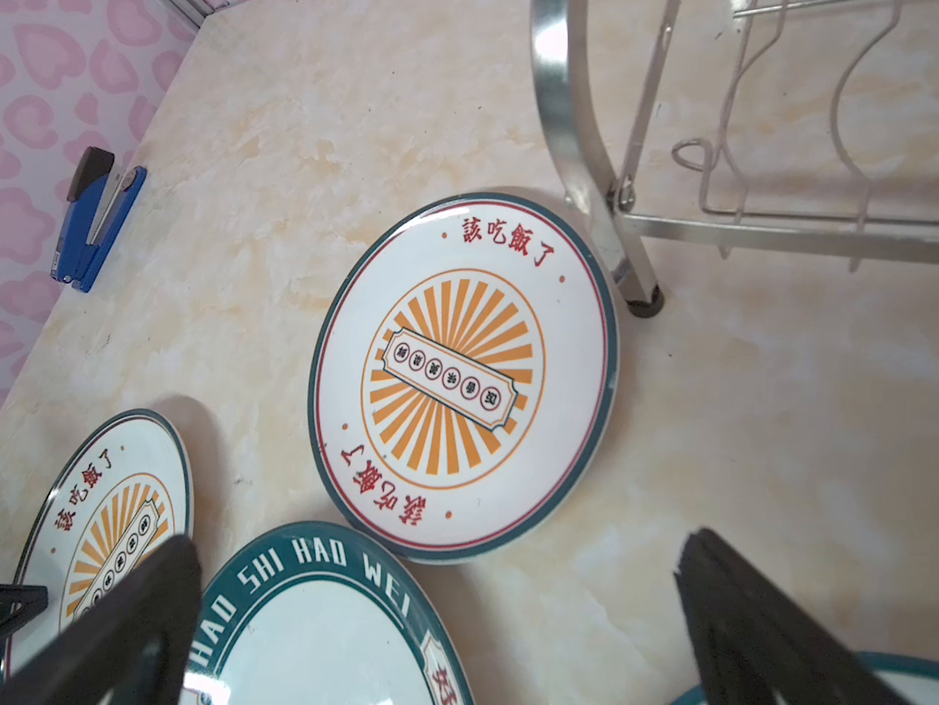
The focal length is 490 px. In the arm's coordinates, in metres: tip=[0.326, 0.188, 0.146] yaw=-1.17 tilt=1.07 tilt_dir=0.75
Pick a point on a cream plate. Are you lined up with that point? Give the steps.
Cream plate: at (465, 360)
Going straight down, the gripper lands at: (608, 567)
Gap right in the picture ≈ -0.057 m
Gap up in the picture ≈ 0.091 m
Picture right, in the arm's axes = (cos(yaw), sin(yaw)) = (cos(-1.17), sin(-1.17)) = (0.390, -0.921)
Picture up, in the arm's axes = (-sin(yaw), cos(yaw)) = (0.921, 0.390)
Move = gap right · picture right + gap up · picture up = -0.057 · (0.390, -0.921) + 0.091 · (0.921, 0.390) = (0.062, 0.088) m
Target = tip + move = (0.326, 0.188) + (0.062, 0.088) = (0.388, 0.276) m
Distance to move = √(0.062² + 0.088²) = 0.108 m
Lined up (within 0.02 m)? 0.108 ≥ 0.02, so no
